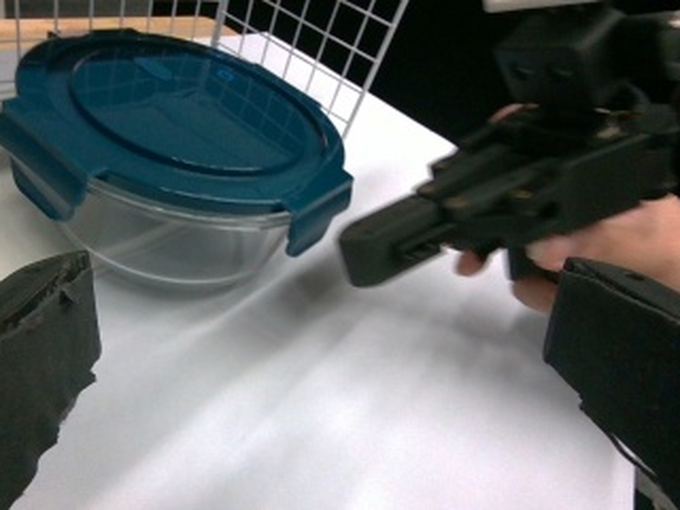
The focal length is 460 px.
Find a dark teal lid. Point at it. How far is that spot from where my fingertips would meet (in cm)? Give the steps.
Where the fingertips would meet: at (317, 285), depth ≈ 11.4 cm
Dark teal lid: at (141, 111), depth ≈ 21.1 cm
Forward = object depth − fingertip depth = 21.1 − 11.4 = 9.7 cm
Right of the fingertips ≈ -7.3 cm
Down from the fingertips ≈ -7.4 cm
Total distance = √(forward² + right² + down²) = √(9.7² + (-7.3)² + (-7.4)²) = 14.2 cm
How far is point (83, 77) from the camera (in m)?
0.21
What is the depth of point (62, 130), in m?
0.18
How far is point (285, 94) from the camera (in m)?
0.25
